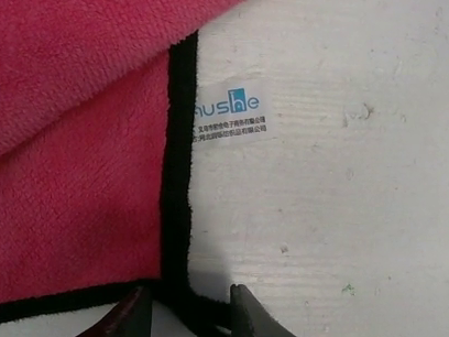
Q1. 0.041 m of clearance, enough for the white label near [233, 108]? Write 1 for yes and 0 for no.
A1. 1

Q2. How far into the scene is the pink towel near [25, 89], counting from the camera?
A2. About 0.12 m

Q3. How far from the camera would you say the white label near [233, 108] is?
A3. About 0.14 m

